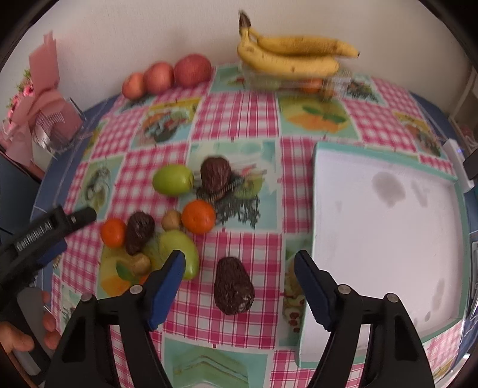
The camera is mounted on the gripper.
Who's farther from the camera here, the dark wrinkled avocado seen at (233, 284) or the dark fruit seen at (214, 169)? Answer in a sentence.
Measured from the camera, the farther of the dark wrinkled avocado seen at (233, 284) and the dark fruit seen at (214, 169) is the dark fruit.
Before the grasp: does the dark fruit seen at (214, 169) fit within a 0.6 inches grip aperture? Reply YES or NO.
NO
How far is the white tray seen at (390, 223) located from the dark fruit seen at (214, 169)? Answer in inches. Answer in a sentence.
As the crow flies, the white tray seen at (390, 223) to the dark fruit seen at (214, 169) is 8.5 inches.
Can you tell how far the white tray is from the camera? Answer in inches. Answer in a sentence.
The camera depth at the white tray is 6.3 inches.
